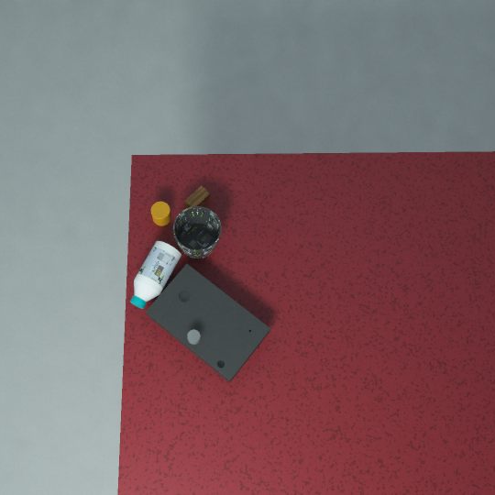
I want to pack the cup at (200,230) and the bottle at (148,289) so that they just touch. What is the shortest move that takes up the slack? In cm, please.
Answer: 0.7 centimeters
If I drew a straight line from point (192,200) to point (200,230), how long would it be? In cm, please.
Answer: 6.5 centimeters
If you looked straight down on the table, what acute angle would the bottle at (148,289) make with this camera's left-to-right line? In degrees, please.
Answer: 64 deg
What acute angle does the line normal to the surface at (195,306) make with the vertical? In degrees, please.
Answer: 0 deg
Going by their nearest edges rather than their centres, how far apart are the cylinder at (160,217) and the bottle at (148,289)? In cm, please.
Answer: 4.7 centimeters
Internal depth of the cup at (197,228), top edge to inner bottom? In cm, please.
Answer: 6.4 centimeters
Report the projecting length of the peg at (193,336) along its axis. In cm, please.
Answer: 2.1 centimeters
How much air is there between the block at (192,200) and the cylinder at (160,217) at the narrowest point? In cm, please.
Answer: 3.6 centimeters
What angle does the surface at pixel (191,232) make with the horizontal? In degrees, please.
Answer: 0 deg
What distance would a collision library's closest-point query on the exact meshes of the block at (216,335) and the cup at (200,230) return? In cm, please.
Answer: 2.0 centimeters
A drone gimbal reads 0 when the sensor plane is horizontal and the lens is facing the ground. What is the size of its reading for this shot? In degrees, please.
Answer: 19 deg
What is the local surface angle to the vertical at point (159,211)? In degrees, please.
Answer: 90 deg
